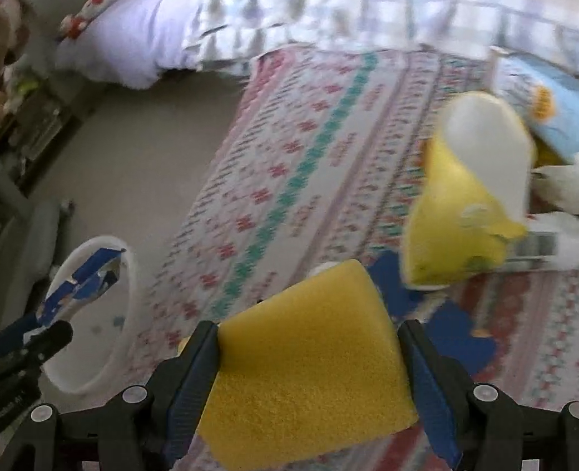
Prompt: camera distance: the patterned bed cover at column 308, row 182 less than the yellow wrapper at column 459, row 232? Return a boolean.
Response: False

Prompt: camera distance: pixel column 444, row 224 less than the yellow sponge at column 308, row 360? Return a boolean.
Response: False

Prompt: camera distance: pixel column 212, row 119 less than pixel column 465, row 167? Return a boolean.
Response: False

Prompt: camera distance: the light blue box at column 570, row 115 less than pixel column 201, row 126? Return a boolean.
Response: True

